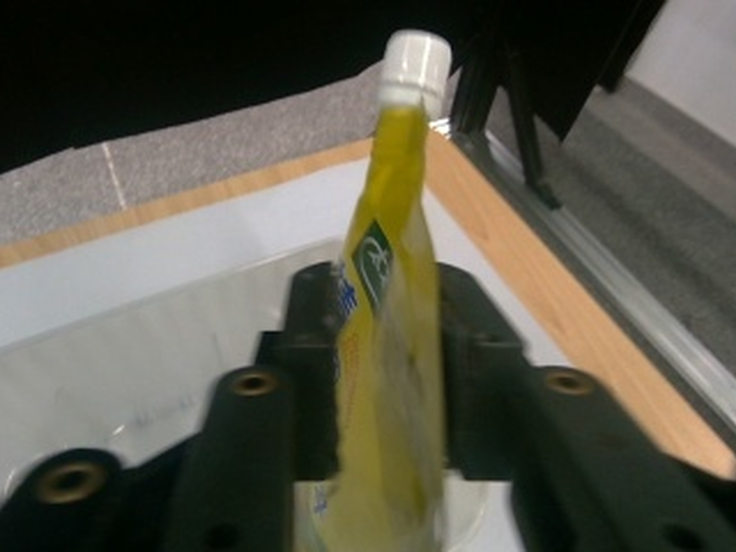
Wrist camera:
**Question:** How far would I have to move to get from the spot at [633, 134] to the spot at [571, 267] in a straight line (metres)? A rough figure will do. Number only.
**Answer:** 0.6

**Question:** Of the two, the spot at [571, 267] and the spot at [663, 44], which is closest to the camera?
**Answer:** spot at [571, 267]

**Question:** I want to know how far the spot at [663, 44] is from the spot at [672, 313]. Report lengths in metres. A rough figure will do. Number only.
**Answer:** 0.8

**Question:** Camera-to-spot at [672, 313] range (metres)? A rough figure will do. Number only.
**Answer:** 1.2

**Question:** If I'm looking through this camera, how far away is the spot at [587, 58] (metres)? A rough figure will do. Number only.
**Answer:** 1.1

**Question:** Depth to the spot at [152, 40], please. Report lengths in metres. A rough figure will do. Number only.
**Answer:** 1.0

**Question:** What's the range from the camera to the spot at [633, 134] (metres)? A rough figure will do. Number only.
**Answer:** 1.5

